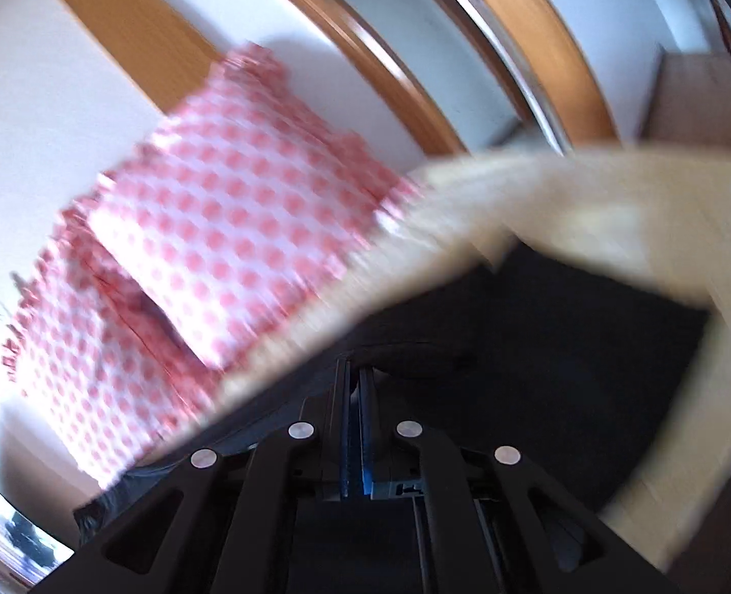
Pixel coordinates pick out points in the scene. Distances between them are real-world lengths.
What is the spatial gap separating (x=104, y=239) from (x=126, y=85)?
1.092 feet

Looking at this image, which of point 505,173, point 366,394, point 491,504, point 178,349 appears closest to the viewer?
point 491,504

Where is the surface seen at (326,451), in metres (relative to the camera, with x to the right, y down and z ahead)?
(-0.009, 0.039, 0.072)

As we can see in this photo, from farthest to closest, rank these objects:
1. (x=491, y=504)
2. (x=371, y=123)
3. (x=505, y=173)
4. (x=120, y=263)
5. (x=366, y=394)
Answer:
(x=371, y=123)
(x=120, y=263)
(x=505, y=173)
(x=366, y=394)
(x=491, y=504)

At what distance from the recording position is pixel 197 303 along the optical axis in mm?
409

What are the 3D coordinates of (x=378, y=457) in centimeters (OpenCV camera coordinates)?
(0.4, 4.0, 7.1)

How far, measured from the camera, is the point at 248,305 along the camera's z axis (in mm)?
421

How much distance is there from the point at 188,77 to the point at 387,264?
53.8 cm

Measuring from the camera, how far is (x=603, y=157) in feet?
0.690

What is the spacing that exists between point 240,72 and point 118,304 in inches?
18.29

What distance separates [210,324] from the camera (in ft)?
1.385

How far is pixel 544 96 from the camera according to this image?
3.561 ft

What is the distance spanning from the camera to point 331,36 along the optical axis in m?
0.501

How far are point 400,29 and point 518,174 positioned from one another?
2.627 m

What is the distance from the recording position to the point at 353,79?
55.2cm

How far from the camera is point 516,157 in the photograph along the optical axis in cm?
32.0

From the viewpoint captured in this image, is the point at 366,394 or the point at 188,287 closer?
the point at 366,394

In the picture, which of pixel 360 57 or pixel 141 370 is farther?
pixel 360 57

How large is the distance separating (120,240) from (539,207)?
1.837 feet

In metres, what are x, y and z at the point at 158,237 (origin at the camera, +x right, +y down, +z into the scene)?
(-0.298, -0.084, 0.374)

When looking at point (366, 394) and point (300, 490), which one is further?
point (366, 394)

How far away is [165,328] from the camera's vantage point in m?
0.504

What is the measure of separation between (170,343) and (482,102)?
2.958m
